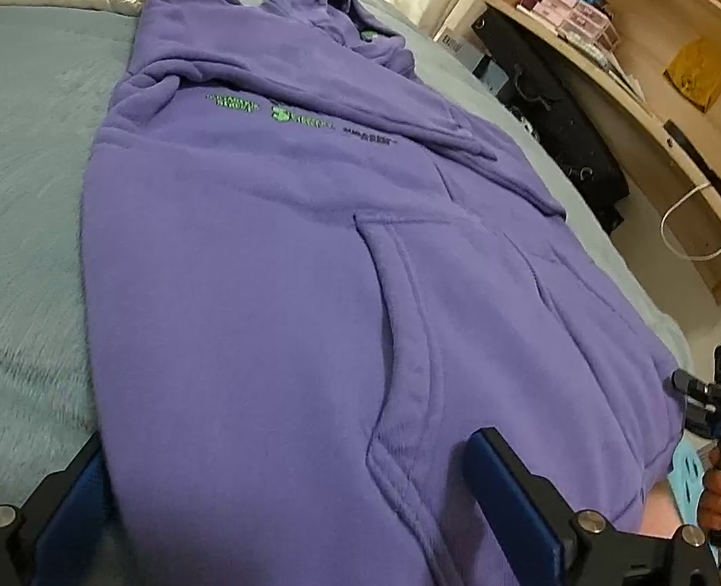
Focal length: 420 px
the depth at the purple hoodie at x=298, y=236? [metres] 0.169 metres
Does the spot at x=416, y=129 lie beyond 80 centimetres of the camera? No
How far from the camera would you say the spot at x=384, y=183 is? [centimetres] 25.2 centimetres
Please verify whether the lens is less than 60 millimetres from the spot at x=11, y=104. No
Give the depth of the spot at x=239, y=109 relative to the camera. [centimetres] 22.6 centimetres
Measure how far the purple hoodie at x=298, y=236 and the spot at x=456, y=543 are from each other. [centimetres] 12.8 centimetres
